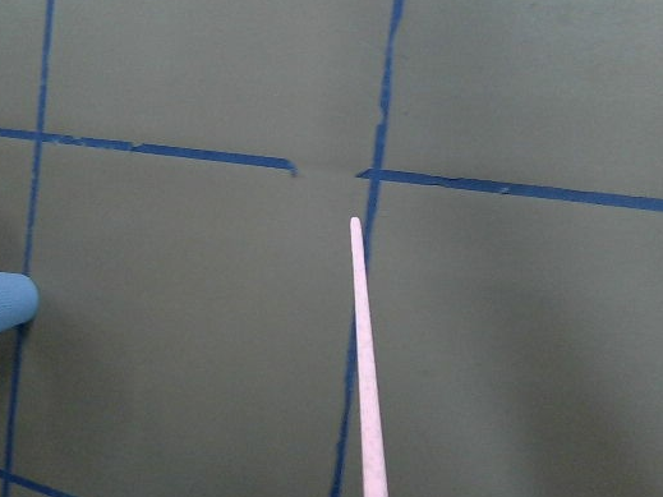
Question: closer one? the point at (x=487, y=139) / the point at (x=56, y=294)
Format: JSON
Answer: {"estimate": "point at (x=487, y=139)"}

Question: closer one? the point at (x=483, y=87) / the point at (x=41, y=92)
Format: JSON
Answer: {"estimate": "point at (x=483, y=87)"}

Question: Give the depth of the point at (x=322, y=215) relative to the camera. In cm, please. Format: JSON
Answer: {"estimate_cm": 54.6}

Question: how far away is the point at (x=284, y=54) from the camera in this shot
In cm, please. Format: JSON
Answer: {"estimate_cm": 55.6}

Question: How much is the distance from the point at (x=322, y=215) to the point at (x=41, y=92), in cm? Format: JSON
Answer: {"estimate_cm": 34.0}

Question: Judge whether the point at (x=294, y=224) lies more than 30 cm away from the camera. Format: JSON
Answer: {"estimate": true}

